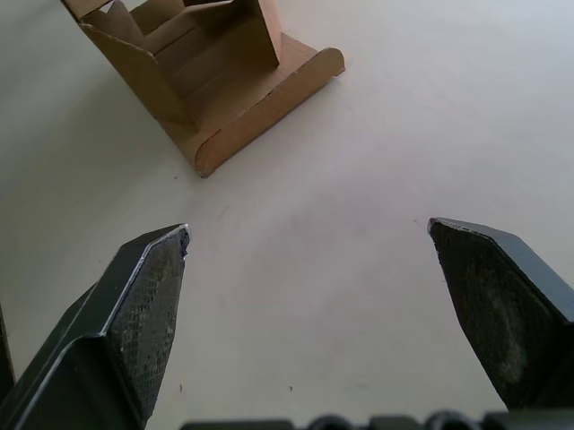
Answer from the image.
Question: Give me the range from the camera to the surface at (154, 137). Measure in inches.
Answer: 7.9

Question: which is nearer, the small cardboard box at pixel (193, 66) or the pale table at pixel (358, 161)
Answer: pale table

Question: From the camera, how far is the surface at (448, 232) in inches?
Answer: 3.7

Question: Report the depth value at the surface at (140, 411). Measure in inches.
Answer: 2.5

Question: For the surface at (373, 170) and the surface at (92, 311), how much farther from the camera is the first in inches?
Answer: 3.7

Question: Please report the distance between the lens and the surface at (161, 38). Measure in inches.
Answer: 9.5

